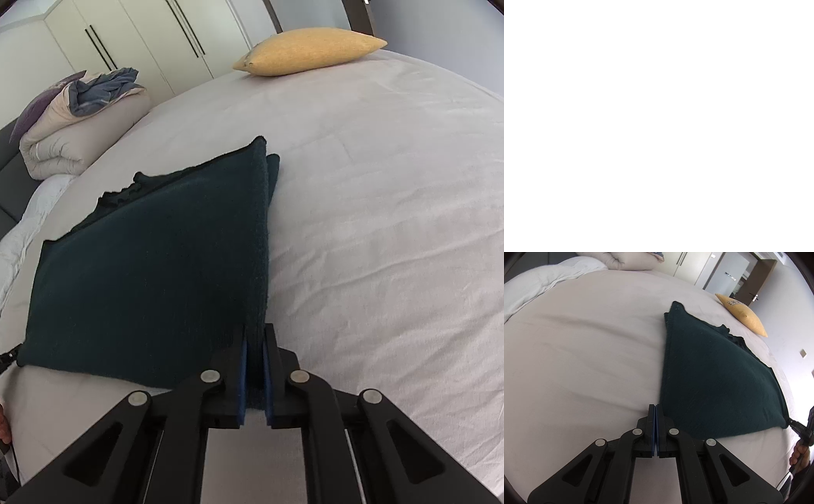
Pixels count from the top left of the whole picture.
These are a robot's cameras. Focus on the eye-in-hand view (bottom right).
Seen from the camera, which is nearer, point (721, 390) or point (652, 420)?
point (652, 420)

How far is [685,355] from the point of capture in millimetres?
163

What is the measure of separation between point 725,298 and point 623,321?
893 mm

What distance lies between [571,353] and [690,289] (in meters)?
0.80

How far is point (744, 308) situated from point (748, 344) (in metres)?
0.42

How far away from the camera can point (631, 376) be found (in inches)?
5.65

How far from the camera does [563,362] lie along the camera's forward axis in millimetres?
118

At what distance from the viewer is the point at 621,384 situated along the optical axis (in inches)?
5.25

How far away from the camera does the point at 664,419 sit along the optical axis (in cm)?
9.5

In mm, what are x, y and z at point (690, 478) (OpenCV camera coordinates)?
(16, 46, 41)

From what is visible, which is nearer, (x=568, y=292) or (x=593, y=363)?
(x=593, y=363)

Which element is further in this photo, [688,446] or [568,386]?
[568,386]

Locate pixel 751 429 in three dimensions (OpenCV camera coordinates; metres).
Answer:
(0.168, 0.089, 0.149)

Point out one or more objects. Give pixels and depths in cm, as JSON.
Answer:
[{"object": "dark green knit garment", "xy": [713, 376], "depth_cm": 15.5}]

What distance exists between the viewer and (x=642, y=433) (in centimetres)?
7.5

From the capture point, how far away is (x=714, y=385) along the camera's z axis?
14.9cm

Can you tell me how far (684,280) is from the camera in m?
1.64

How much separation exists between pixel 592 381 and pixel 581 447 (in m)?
0.07
